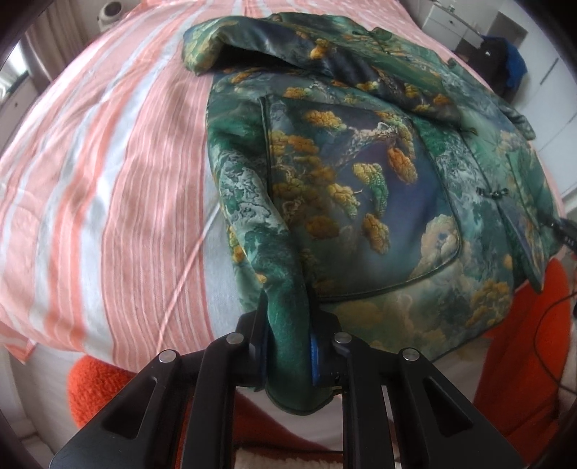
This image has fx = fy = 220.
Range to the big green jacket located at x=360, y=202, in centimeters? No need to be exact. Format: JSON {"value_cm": 14}
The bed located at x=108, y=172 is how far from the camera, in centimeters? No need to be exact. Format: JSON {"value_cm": 15}
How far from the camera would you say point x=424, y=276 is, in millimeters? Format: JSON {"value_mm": 131}
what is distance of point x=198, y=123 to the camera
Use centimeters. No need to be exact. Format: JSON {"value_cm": 18}
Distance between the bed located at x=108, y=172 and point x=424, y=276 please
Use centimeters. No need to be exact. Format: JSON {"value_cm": 28}
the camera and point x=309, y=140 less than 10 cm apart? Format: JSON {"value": false}
